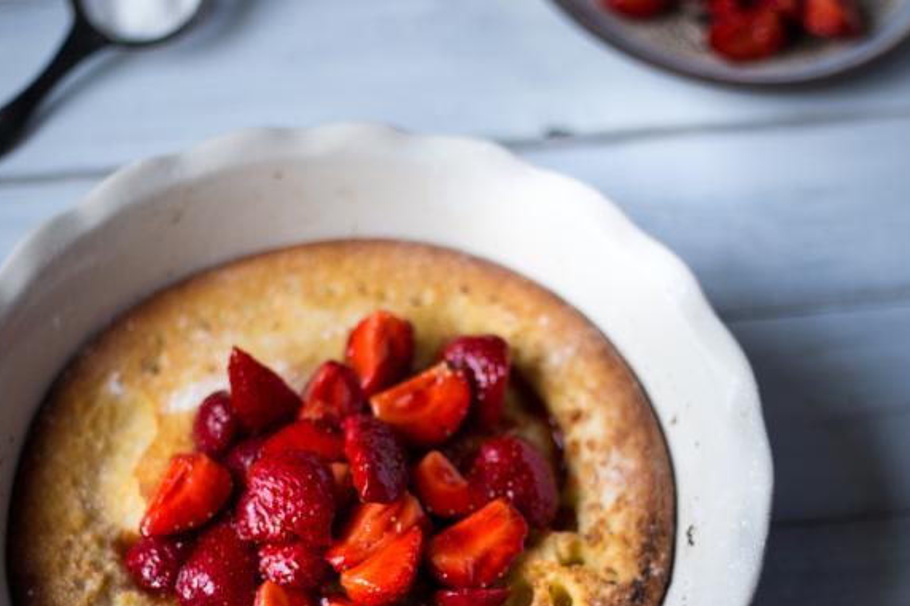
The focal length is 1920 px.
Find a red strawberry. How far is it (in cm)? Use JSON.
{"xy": [218, 579], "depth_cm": 59.0}
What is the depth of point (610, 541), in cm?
61.0
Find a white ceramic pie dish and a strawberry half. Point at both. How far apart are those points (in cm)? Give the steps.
White ceramic pie dish: pixel (280, 213), depth ≈ 66.2 cm
Strawberry half: pixel (425, 404), depth ≈ 61.7 cm
Difference across the image ≈ 8.4 cm
Depth difference = 66.2 - 61.7 = 4.5 cm
Total distance = √(difference across the image² + depth difference²) = √(8.4² + 4.5²) = 9.5 cm
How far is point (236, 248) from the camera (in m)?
0.666
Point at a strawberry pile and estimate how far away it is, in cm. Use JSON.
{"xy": [347, 497], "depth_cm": 60.4}
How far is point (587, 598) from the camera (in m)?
0.598
